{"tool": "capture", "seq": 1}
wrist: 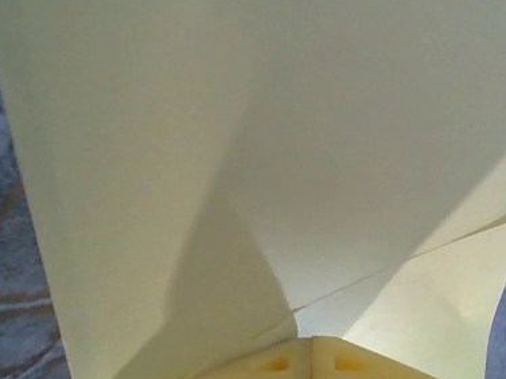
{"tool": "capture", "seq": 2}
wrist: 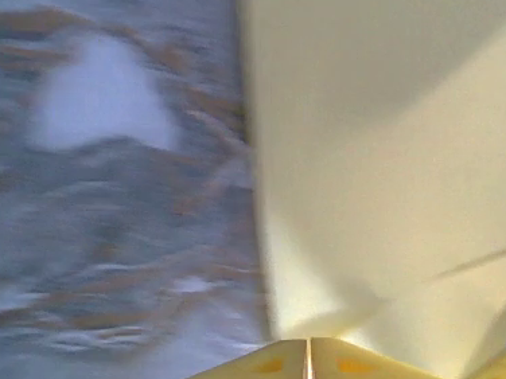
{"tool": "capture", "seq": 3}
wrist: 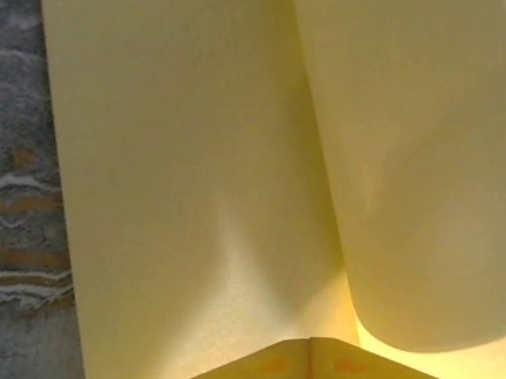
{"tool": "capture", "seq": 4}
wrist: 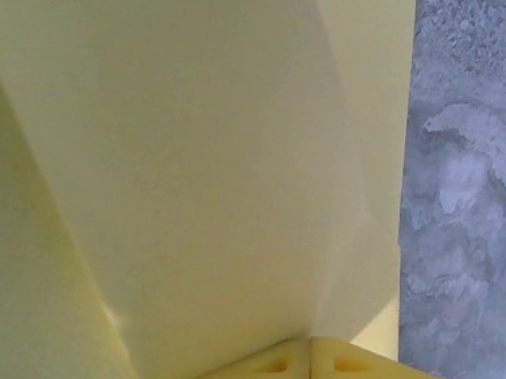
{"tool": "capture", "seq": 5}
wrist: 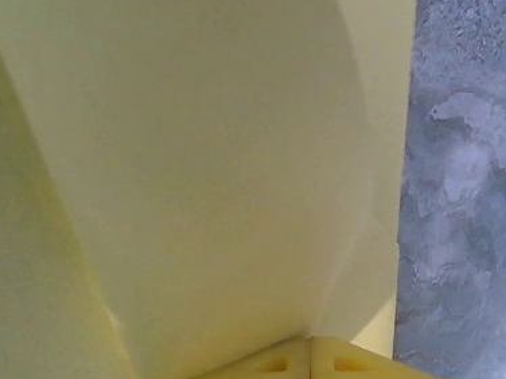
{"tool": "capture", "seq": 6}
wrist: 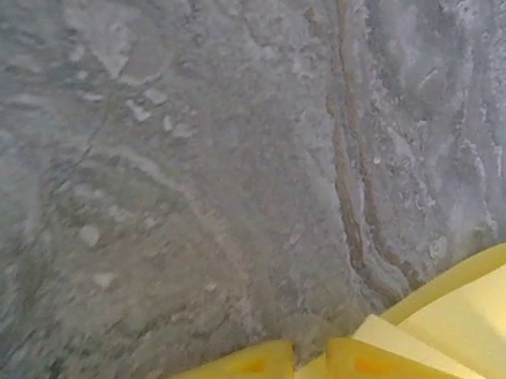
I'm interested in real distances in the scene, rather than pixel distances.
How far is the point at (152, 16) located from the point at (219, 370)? Around 50 millimetres, point to point.
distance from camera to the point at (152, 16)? Somewhere near 67 millimetres.
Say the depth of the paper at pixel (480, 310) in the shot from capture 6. That's 132 millimetres.
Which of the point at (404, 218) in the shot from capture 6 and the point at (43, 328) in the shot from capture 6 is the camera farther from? Probably the point at (404, 218) in the shot from capture 6.
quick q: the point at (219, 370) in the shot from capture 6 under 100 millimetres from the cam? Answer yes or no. Yes
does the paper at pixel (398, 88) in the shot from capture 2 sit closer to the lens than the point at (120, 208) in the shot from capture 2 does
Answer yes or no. No
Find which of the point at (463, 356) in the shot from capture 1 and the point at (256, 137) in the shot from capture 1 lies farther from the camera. The point at (463, 356) in the shot from capture 1 is the more distant one.
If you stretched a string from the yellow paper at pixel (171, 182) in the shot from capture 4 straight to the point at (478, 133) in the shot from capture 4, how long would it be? The distance is about 89 millimetres.
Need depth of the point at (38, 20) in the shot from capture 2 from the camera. Somewhere near 74 millimetres.
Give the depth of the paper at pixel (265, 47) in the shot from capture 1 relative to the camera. That's 69 millimetres.
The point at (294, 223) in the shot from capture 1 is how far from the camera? Maybe 83 millimetres.
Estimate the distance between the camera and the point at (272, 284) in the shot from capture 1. About 84 millimetres.
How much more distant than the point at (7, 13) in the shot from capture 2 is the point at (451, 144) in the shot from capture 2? I'd say 61 millimetres.
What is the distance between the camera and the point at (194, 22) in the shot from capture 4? Around 63 millimetres.
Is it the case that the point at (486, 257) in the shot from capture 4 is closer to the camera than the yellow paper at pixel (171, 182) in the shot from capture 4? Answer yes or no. No
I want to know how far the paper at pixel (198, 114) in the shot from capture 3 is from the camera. The paper at pixel (198, 114) in the shot from capture 3 sits about 70 millimetres away.
